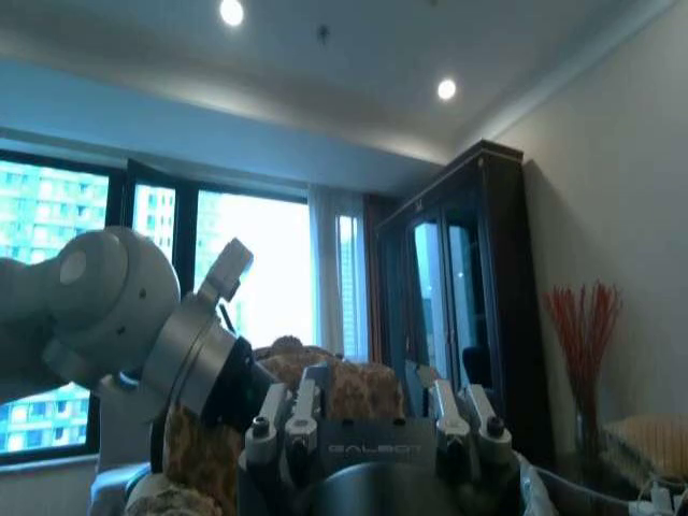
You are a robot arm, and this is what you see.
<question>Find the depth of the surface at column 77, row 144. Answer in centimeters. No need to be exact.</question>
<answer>286 centimeters</answer>
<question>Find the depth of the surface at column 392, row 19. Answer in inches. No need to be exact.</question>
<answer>86 inches</answer>
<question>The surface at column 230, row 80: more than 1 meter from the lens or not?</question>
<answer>yes</answer>
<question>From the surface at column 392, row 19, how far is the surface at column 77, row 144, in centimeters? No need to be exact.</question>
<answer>263 centimeters</answer>
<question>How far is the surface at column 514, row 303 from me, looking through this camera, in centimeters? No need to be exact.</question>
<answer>231 centimeters</answer>
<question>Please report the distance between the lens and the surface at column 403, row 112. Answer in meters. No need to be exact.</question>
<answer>2.95 meters</answer>
